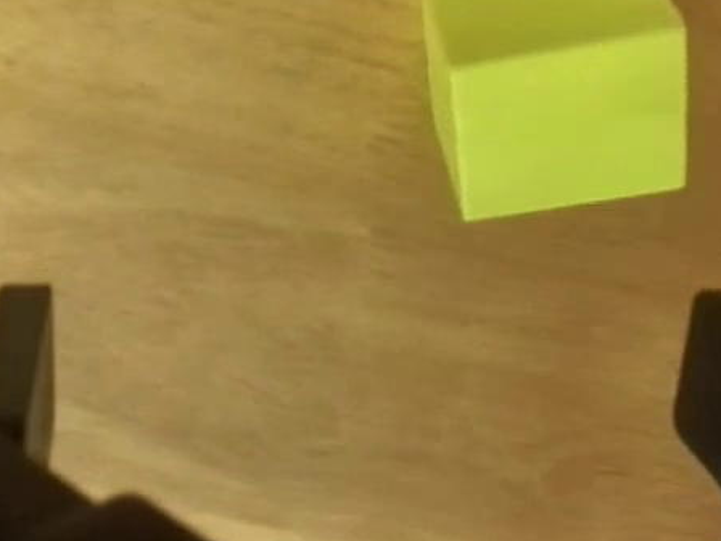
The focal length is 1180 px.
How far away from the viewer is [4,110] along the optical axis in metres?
0.201

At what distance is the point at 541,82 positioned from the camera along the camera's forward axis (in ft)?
0.588

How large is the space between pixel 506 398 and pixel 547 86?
0.088 metres

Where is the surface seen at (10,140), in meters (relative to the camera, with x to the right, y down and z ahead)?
(-0.063, -0.023, 0.204)

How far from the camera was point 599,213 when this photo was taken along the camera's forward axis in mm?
228

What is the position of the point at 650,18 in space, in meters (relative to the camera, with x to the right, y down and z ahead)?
(0.041, -0.037, 0.179)

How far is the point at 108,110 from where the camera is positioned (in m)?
0.203

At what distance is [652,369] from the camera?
250 millimetres

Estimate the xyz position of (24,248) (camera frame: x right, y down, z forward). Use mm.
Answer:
(-63, -4, 217)

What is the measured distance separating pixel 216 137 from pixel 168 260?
2.8 centimetres

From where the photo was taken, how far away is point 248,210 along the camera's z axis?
21.8 centimetres

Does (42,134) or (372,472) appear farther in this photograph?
(372,472)

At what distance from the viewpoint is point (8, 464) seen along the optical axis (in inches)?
4.32

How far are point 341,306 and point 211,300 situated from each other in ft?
0.083

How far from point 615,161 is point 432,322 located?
0.061 metres

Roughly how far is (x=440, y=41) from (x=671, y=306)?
87 mm

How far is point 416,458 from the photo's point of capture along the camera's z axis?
0.257 metres

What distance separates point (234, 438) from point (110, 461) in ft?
0.089

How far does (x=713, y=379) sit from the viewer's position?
164 mm
